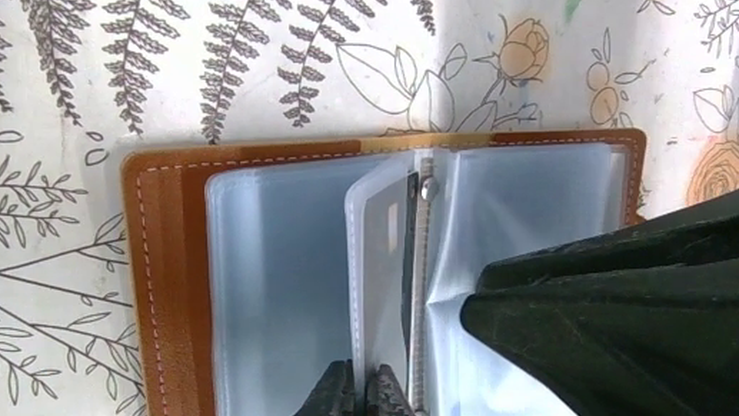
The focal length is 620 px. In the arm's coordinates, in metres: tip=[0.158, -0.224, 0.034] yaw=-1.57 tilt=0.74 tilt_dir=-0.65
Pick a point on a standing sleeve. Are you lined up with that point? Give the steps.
Standing sleeve: pixel (383, 258)
Going straight down, the gripper lands at: (322, 348)
Gap right in the picture ≈ 0.007 m
Gap up in the picture ≈ 0.028 m
Picture right, in the arm's axes = (cos(yaw), sin(yaw)) = (cos(-1.57), sin(-1.57)) = (0.001, -1.000)
Picture up, in the arm's axes = (-sin(yaw), cos(yaw)) = (1.000, 0.001)
Move = gap right * picture right + gap up * picture up = 0.007 * (0.001, -1.000) + 0.028 * (1.000, 0.001) = (0.028, -0.007) m
Goal = tip + move = (0.158, -0.224) + (0.028, -0.007) = (0.186, -0.231) m
Distance to move = sqrt(0.028^2 + (-0.007)^2) = 0.029 m
Lined up (within 0.02 m)? 0.029 >= 0.02, so no
